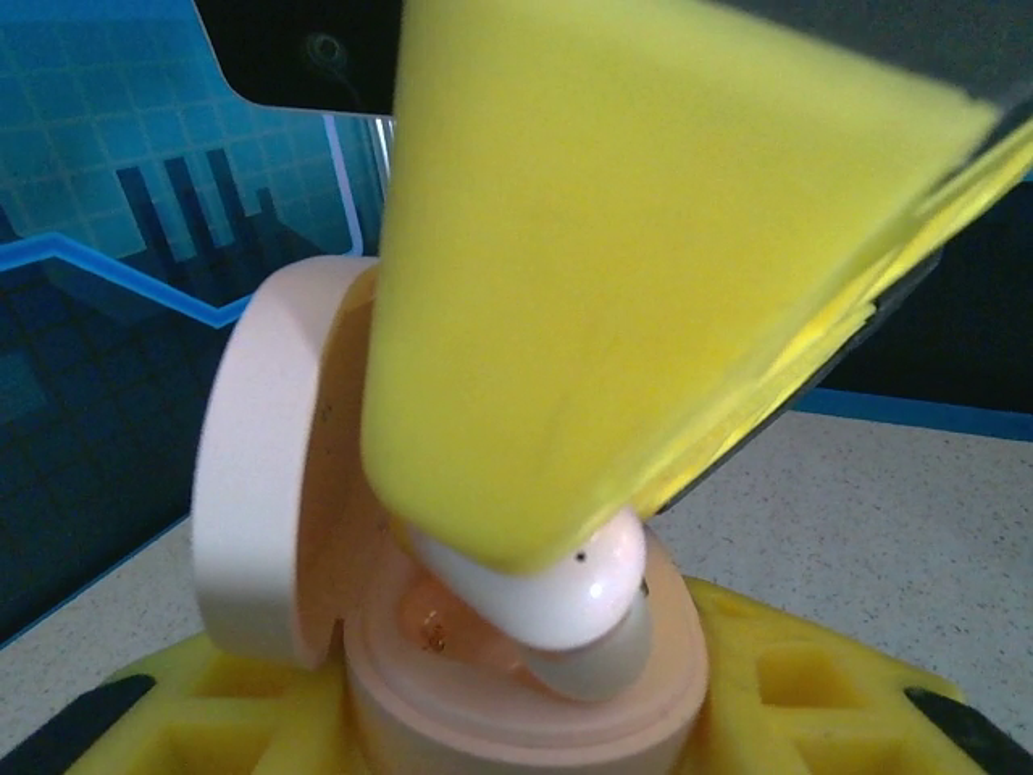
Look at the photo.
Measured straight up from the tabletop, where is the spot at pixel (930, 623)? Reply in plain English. Relative to the tabletop, the height of the spot at pixel (930, 623) is 0 mm.
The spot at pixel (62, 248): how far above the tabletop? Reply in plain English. Relative to the tabletop, the height of the spot at pixel (62, 248) is 249 mm.
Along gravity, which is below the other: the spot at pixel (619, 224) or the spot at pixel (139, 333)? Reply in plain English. Of the spot at pixel (619, 224) and the spot at pixel (139, 333), the spot at pixel (139, 333) is lower.
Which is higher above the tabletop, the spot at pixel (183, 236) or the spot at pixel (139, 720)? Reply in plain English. The one that's higher is the spot at pixel (139, 720).
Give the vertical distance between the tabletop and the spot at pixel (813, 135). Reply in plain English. Relative to the tabletop, the height of the spot at pixel (813, 135) is 326 mm.
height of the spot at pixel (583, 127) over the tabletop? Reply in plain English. Measured up from the tabletop, the spot at pixel (583, 127) is at 328 mm.
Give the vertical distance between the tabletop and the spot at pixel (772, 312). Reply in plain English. Relative to the tabletop, the height of the spot at pixel (772, 312) is 318 mm.
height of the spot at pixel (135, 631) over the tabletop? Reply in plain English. Relative to the tabletop, the height of the spot at pixel (135, 631) is 0 mm.
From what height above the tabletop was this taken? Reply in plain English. The camera is 331 mm above the tabletop.
